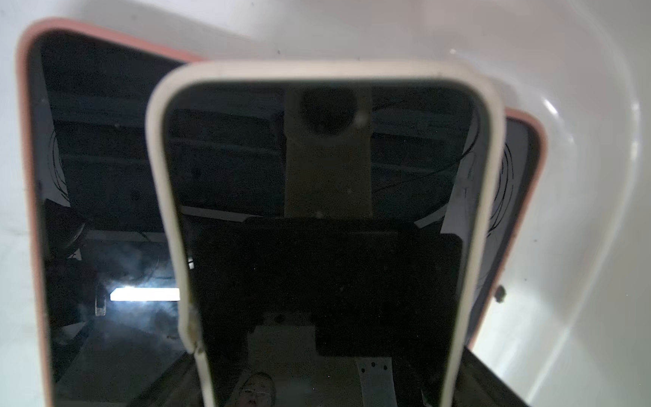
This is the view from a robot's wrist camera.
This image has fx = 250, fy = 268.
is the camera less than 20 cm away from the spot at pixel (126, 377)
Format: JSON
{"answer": true}
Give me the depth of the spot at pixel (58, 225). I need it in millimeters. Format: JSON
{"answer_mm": 82}
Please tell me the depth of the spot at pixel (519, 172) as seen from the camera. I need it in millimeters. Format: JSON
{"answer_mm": 85}
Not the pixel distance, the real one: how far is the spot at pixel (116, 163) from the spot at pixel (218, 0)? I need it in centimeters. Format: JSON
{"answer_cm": 5}
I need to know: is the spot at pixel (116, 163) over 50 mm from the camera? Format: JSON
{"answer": true}
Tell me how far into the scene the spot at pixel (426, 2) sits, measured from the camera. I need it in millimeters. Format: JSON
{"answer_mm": 73}
